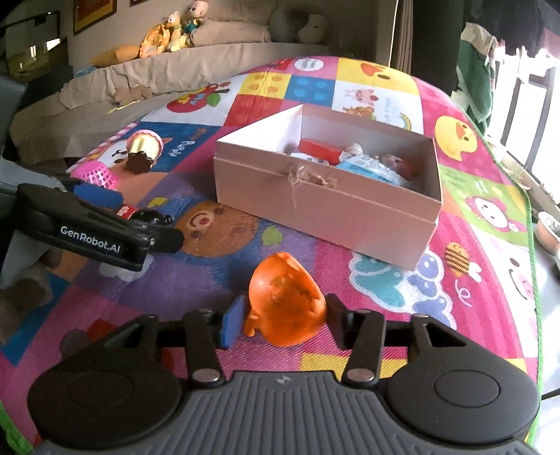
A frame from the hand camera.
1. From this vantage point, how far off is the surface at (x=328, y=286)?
18.6 cm
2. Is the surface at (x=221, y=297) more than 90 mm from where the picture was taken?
yes
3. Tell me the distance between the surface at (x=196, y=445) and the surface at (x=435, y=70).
124.1 cm
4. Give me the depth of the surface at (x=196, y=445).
3.5 cm
